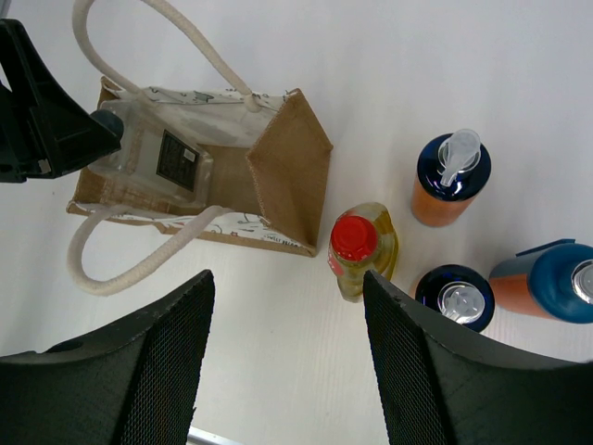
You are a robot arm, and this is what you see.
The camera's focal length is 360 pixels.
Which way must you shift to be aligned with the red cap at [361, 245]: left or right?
right

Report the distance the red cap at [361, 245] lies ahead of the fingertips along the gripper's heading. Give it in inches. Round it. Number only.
2

